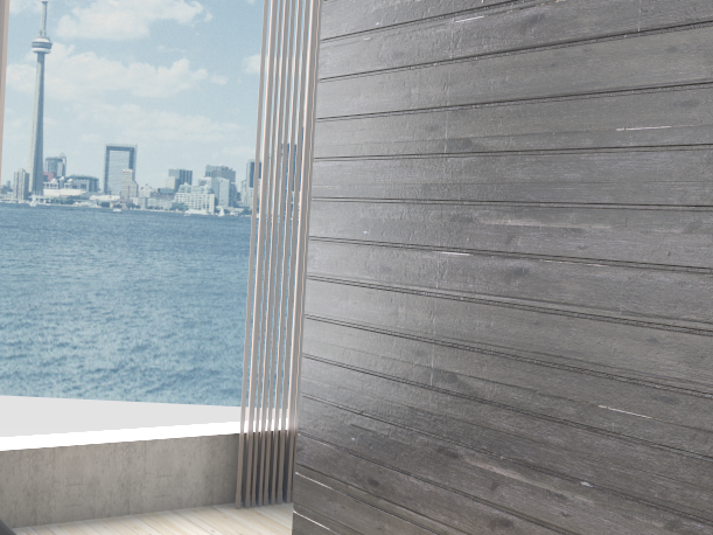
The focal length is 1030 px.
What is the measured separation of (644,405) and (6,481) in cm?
211

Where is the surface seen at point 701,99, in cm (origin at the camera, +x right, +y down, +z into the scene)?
(71, -34, 216)

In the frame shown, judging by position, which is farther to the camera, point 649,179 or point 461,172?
point 461,172

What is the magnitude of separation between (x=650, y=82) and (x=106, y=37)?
31.2 meters

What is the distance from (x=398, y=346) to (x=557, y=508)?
2.26ft

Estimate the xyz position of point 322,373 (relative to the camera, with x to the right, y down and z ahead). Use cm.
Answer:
(-11, 33, 325)

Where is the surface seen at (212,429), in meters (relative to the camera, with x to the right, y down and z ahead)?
(-0.54, 0.61, 3.89)

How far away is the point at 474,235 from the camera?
2703 mm

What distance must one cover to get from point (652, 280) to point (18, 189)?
31.4 m

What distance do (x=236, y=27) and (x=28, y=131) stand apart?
7.21 m

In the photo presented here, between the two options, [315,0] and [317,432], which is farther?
[315,0]

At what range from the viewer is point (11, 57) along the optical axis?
1233 inches

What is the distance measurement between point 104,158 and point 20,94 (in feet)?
10.6

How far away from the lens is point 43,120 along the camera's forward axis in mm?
31513

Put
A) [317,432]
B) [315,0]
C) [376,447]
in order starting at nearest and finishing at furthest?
[376,447] → [317,432] → [315,0]

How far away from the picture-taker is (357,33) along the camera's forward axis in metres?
3.15

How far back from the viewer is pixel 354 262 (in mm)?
3127

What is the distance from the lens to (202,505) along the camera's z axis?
378 centimetres

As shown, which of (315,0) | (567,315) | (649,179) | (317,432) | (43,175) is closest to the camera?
(649,179)

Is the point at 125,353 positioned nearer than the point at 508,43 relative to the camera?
No

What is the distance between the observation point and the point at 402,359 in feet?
9.62

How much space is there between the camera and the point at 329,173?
324 cm

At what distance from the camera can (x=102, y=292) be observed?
32.0 meters
